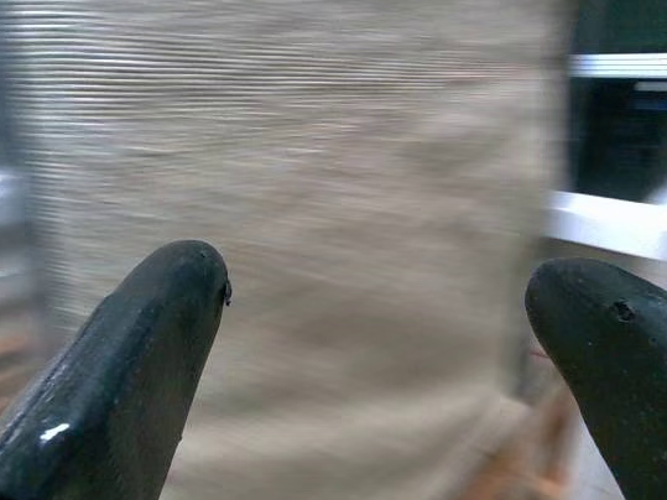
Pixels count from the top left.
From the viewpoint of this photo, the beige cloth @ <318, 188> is 16.0 cm away.
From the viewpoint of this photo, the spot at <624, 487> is 7.6 cm away.
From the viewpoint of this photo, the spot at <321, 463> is 20.2 cm away.
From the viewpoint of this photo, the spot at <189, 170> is 13.6 cm away.
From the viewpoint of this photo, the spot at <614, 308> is 7.4 cm away.
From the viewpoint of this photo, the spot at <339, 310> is 18.3 cm away.
